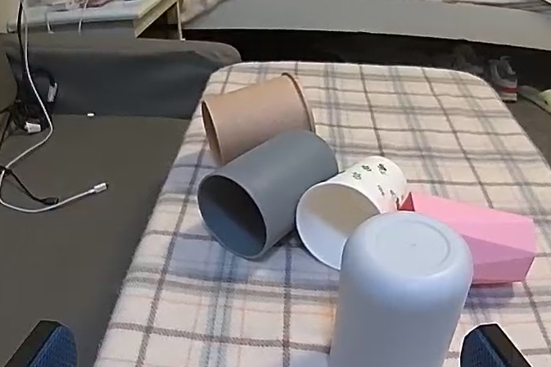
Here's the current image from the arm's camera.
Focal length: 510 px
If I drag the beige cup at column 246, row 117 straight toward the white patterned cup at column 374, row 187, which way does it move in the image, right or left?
right
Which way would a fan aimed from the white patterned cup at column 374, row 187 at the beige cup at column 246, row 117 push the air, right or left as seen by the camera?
left
